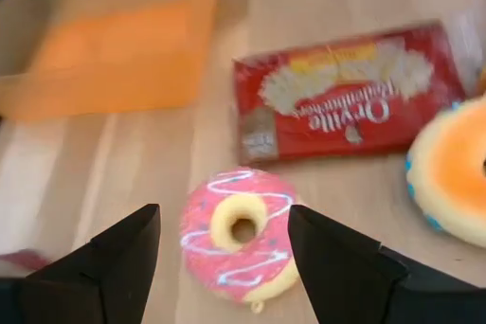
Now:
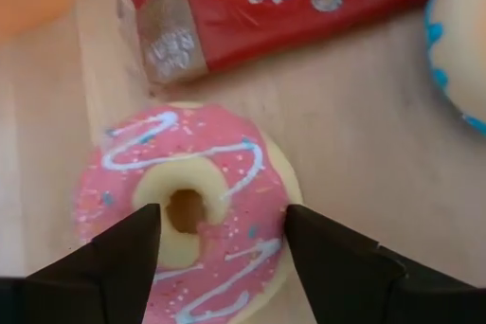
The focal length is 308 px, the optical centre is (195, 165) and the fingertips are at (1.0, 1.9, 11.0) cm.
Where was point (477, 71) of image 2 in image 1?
[428, 189]
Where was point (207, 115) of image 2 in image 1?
[269, 176]
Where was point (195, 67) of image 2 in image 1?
[271, 154]
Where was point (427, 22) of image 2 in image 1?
[405, 159]
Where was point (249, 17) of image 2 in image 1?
[308, 135]
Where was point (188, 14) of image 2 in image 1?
[272, 124]
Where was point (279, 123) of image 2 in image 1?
[315, 199]
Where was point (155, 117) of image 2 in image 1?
[242, 171]
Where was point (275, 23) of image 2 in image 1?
[322, 141]
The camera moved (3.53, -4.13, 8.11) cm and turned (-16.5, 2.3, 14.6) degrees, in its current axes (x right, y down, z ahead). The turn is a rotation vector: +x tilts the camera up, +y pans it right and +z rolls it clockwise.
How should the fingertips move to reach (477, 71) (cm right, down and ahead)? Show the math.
Match in image 1: (428, 189)
Lens distortion: small
Corrected for the turn = (428, 189) rotated by (16.5, -2.3, -14.6) degrees = (407, 41)
Parallax in x = 407 - 477 = -70 px
Pixels from centre = 407 - 195 = 212 px
Depth = (focal length * move right - pixels from centre * move ahead) / parallax = (308 * 3.53 - 212 * 8.11) / (-70) = (1087.24 - 1719.32) / (-70) = -632.08 / (-70) = 9.0 cm
Right of the camera ~ 8.4 cm
Down from the camera ~ -2.8 cm
From the fingertips = (right, down, depth) - fingertips = (8.4, -2.8, 9.0) - (1.0, 1.9, 11.0) = (7.4, -4.7, -2.0) cm
If I closed now, would that point be between the fingertips? no
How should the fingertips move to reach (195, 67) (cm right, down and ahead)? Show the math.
Match in image 1: (271, 154)
Lens distortion: small
Corrected for the turn = (271, 154) rotated by (16.5, -2.3, -14.6) degrees = (245, 44)
Parallax in x = 245 - 195 = 50 px
Pixels from centre = 245 - 195 = 50 px
Depth = (focal length * move right - pixels from centre * move ahead) / parallax = (308 * 3.53 - 50 * 8.11) / 50 = (1087.24 - 405.5) / 50 = 681.74 / 50 = 13.6 cm
Right of the camera = (x - centre x) * depth / focal length = (195 - 195) * 13.6 / 308 = 0.0 cm
Down from the camera = (y - centre y) * depth / focal length = (67 - 165) * 13.6 / 308 = -4.3 cm
From the fingertips = (right, down, depth) - fingertips = (0.0, -4.3, 13.6) - (1.0, 1.9, 11.0) = (-1.0, -6.2, 2.6) cm
If I closed now, would that point be between the fingertips? no
